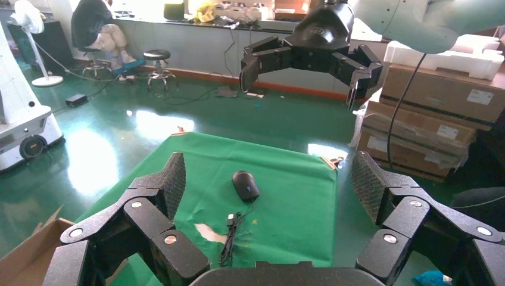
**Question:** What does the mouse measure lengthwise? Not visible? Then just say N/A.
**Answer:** 3.7 inches

